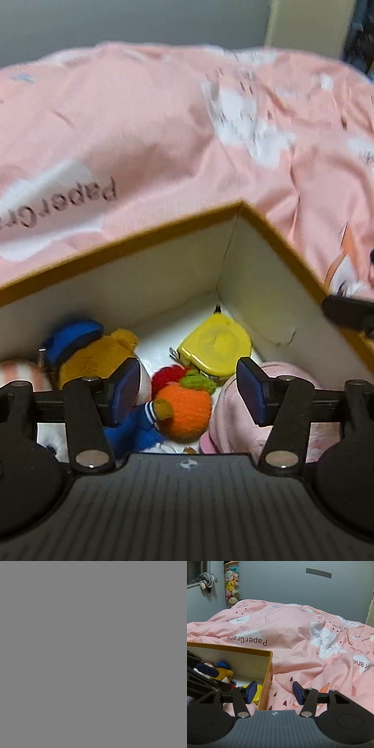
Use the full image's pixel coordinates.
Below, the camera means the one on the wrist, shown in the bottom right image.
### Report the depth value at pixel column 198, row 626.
413 millimetres.

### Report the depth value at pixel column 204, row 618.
1330 millimetres.

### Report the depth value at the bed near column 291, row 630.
375 millimetres.

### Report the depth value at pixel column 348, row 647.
465 millimetres.

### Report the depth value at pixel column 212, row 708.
54 millimetres.

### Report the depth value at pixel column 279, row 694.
258 millimetres.

